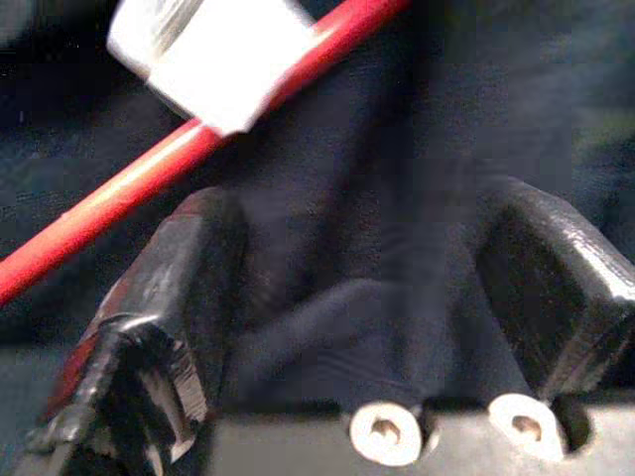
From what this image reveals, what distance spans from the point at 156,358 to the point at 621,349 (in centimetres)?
6.9

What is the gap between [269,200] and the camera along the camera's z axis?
11.4cm

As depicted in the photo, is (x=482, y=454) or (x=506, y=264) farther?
(x=506, y=264)

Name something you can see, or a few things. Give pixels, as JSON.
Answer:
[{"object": "black cloth", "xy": [367, 297]}]

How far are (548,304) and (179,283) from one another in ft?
0.199

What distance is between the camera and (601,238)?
6.5cm

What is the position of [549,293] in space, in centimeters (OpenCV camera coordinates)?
(3.9, 1.1, 6.6)

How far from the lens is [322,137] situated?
0.381 feet

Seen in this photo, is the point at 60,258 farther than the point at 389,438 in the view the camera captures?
Yes

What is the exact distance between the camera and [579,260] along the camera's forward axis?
0.061 metres

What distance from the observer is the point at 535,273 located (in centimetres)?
7.0

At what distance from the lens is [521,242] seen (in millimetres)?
75

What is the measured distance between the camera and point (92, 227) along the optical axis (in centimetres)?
9.2

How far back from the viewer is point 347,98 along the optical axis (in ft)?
0.379

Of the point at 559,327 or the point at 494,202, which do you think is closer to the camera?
the point at 559,327

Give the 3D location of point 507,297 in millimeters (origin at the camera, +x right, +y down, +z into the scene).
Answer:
(38, 14, 79)
